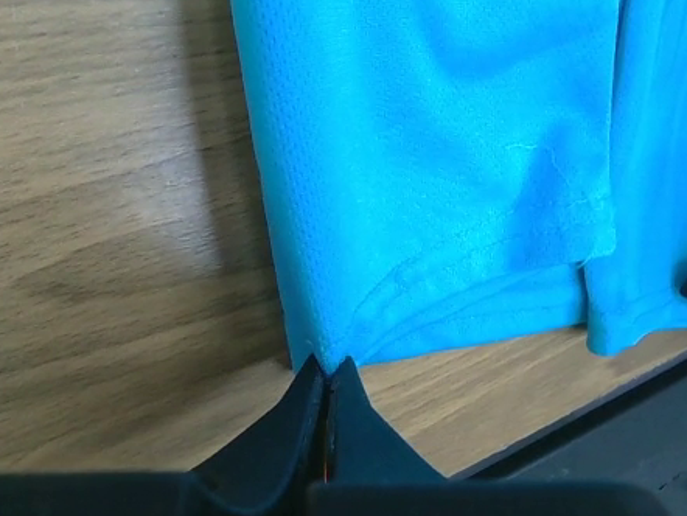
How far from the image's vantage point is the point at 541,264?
18.6 centimetres

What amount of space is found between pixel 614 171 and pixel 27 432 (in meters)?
0.185

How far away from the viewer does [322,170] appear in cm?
13.5

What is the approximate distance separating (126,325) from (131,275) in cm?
1.2

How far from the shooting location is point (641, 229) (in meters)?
0.215

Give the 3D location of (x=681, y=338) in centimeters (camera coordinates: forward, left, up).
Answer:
(27.5, -15.7, -3.7)

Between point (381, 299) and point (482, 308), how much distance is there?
0.045m

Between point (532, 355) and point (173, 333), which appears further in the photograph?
point (532, 355)

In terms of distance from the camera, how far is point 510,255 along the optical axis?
0.183 meters

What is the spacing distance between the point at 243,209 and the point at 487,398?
11.9 centimetres

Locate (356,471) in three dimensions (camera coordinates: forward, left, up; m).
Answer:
(0.078, -0.002, -0.028)

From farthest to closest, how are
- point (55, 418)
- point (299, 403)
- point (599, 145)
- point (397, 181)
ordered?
point (599, 145), point (397, 181), point (55, 418), point (299, 403)

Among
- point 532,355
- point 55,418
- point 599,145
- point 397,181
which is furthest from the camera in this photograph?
point 532,355

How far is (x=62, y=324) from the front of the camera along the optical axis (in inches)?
5.10

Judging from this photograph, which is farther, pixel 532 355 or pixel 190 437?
pixel 532 355

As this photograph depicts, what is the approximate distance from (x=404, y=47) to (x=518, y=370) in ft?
0.412

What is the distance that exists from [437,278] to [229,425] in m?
0.070

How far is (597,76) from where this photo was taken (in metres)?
0.175

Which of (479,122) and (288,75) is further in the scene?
(479,122)

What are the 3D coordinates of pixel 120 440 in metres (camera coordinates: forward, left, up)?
(0.145, 0.054, -0.044)

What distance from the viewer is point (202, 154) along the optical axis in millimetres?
134

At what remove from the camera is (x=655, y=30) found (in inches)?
7.35

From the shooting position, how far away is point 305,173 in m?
0.133
